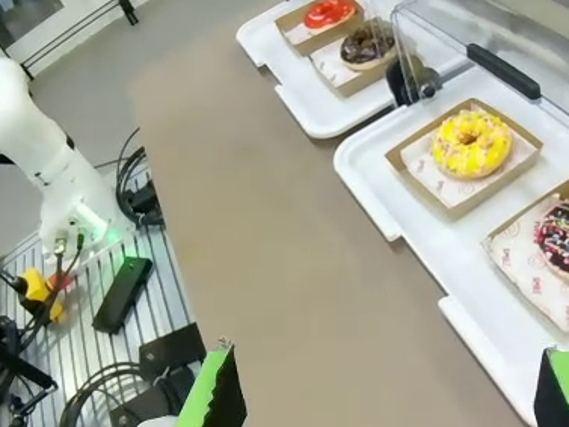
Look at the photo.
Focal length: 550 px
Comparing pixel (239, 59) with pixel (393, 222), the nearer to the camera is pixel (393, 222).
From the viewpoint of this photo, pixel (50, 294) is 96.3 centimeters away.
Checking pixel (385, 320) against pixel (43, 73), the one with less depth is pixel (385, 320).
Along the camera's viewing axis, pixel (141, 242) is 102.2 centimeters out.
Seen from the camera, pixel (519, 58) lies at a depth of 43.0 centimeters.
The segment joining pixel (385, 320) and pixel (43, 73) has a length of 424.0 centimeters.
